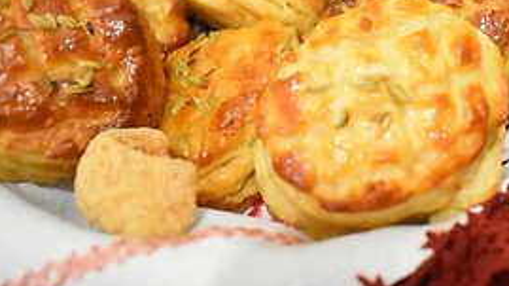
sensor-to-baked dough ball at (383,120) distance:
316 millimetres
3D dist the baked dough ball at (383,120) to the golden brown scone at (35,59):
88 millimetres
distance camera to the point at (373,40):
328 millimetres
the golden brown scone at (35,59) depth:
332 millimetres
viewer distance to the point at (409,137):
314 millimetres
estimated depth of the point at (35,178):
334 millimetres
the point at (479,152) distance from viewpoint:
317 millimetres
